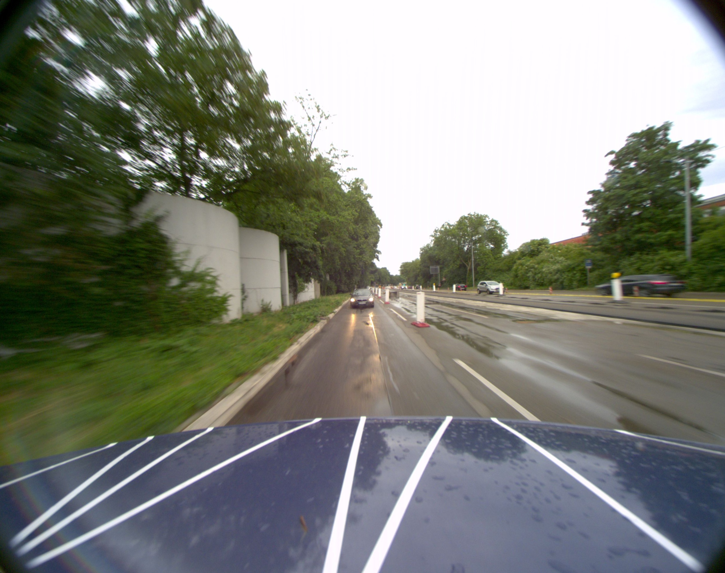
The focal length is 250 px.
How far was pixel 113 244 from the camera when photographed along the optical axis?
710 centimetres

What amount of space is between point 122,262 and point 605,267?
118 ft

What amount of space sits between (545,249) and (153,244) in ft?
159

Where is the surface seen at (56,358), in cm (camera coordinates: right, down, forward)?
(-686, 155, 568)

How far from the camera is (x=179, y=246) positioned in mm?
8039

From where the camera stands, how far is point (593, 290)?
25.4 meters

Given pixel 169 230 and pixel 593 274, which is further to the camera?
pixel 593 274

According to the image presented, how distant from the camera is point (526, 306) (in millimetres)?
14484

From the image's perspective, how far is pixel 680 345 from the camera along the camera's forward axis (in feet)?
19.1

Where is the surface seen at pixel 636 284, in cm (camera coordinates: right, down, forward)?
(1713, -27, 1602)

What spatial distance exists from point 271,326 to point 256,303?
416 cm

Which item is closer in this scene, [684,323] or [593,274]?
[684,323]

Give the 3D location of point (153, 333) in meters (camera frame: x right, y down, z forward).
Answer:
(-6.18, 1.30, 7.50)

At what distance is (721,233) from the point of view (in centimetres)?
1649

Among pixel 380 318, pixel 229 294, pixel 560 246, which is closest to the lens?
pixel 229 294

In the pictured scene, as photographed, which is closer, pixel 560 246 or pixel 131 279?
pixel 131 279

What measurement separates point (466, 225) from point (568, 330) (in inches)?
2110

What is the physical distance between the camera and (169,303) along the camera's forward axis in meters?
7.77

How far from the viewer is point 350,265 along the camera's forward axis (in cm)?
5285

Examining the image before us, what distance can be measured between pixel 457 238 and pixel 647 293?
44.5 meters

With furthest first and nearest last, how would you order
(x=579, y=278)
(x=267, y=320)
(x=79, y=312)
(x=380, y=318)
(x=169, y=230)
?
1. (x=579, y=278)
2. (x=380, y=318)
3. (x=267, y=320)
4. (x=169, y=230)
5. (x=79, y=312)

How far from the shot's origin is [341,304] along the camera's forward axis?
67.1 ft

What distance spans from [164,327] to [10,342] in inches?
107
